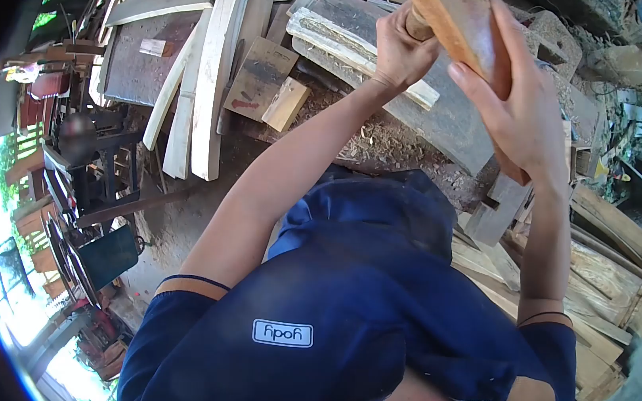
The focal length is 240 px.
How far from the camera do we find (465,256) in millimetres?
999

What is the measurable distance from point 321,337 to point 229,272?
0.095 m

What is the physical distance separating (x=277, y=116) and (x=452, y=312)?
548 mm

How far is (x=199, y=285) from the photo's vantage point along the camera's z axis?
0.547 ft

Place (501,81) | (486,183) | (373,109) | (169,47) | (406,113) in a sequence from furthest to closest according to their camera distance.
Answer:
(169,47) > (486,183) > (406,113) > (373,109) > (501,81)

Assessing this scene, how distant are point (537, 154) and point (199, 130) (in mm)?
737

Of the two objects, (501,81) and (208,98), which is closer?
(501,81)

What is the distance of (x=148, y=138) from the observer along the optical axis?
705 mm

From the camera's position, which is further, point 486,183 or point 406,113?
point 486,183

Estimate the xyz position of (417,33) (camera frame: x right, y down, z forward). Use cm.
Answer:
(8.7, -16.0, 18.0)

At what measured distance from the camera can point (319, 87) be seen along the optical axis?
21.51 inches

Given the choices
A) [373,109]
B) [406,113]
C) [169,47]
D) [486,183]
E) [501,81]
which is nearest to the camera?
[501,81]

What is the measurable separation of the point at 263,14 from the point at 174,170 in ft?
1.800

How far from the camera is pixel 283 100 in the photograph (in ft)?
1.781

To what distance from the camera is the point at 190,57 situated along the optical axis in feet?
1.793

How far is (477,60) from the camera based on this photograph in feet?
0.429

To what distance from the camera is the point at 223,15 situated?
45.4cm

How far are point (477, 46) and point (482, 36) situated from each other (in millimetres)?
11

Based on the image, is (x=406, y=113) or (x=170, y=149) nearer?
(x=406, y=113)

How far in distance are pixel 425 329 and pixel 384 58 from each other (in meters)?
0.258

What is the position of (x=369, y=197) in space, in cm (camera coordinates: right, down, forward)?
(6.9, -0.4, 34.2)

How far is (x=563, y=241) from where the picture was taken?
15.1 centimetres

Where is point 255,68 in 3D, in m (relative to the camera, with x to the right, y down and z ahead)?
(-0.165, -0.311, 0.508)
